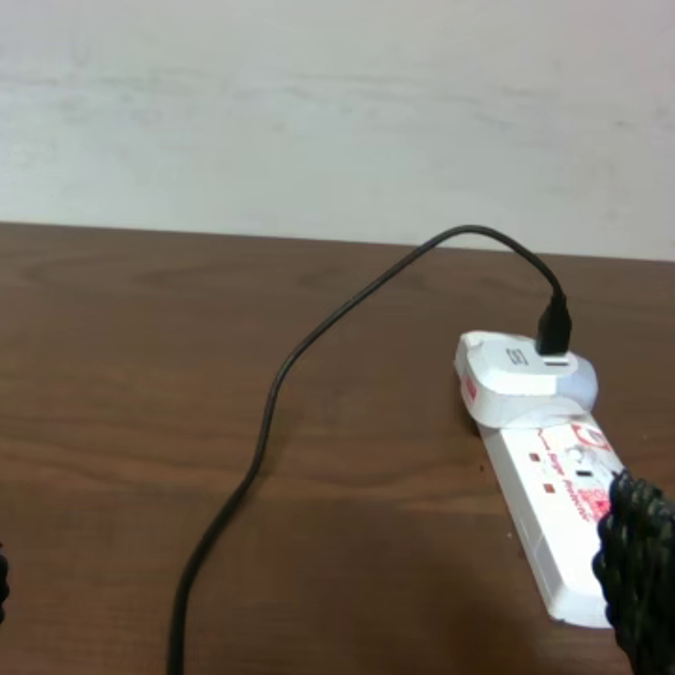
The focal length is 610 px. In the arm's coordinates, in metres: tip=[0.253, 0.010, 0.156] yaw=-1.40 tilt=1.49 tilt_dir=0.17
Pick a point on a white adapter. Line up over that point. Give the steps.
White adapter: pixel (527, 392)
Going straight down, the gripper lands: below the image
Gap right in the image ≈ 0.133 m
Gap up in the image ≈ 0.208 m
Image right, in the arm's axes = (cos(yaw), sin(yaw)) = (cos(-1.40), sin(-1.40)) = (0.170, -0.985)
Image up, in the arm's axes = (-sin(yaw), cos(yaw)) = (0.985, 0.170)
Move = gap right * image right + gap up * image up = 0.133 * (0.170, -0.985) + 0.208 * (0.985, 0.170) = (0.227, -0.096) m
Target = tip + move = (0.253, 0.010) + (0.227, -0.096) = (0.480, -0.086) m
Distance to move = sqrt(0.227^2 + (-0.096)^2) = 0.246 m
Already lined up (within 0.02 m)? 0.246 >= 0.02, so no
